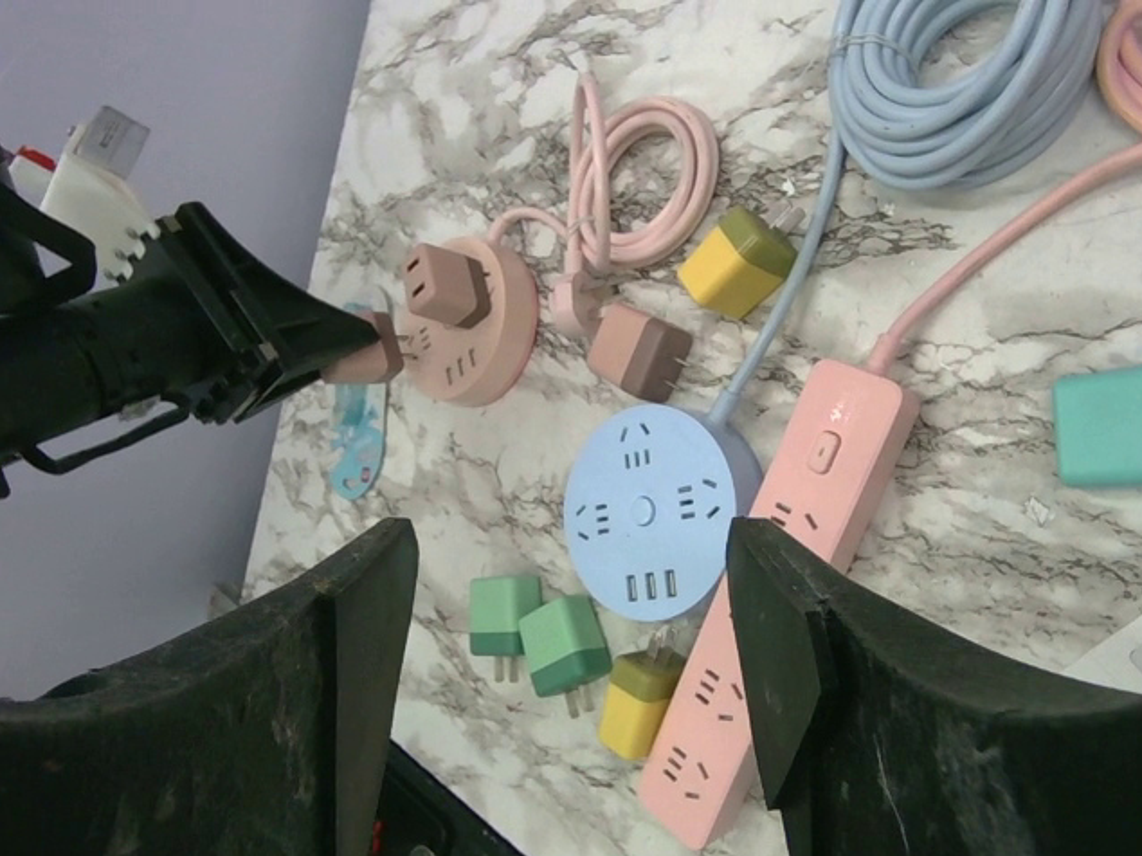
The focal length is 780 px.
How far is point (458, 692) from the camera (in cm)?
51.0
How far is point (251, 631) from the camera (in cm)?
9.0
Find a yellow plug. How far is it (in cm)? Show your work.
Location: (734, 271)
Edge pixels: (716, 228), (779, 284)
Apparent size = sqrt((779 - 716)^2 + (284 - 228)^2) = 84 px
Physical size ≈ 4.2 cm
Distance from the camera = focal length * physical size / apparent size = 780 * 4.2 / 84 = 39.0 cm
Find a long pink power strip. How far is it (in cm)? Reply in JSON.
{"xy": [854, 409], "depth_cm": 32.6}
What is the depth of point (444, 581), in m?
0.531
